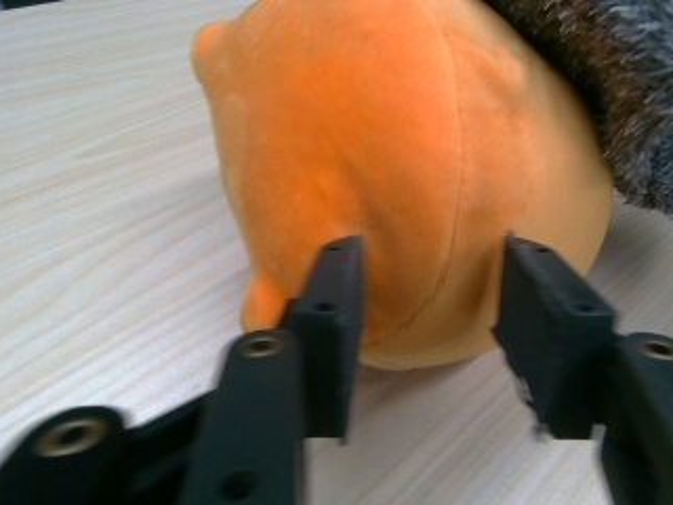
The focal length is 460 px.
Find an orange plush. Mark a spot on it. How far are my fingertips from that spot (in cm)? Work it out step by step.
Where the fingertips would meet: at (435, 278), depth ≈ 11.2 cm
Orange plush: at (404, 131), depth ≈ 11.1 cm
Ahead = object depth - fingertip depth = 11.1 - 11.2 = -0.1 cm
Right of the fingertips ≈ -0.7 cm
Down from the fingertips ≈ -3.6 cm
Distance = sqrt(ahead^2 + right^2 + down^2) = sqrt((-0.1)^2 + (-0.7)^2 + (-3.6)^2) = 3.7 cm
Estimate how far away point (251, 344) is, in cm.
7.1
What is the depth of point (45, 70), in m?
0.26
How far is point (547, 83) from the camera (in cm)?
12.4
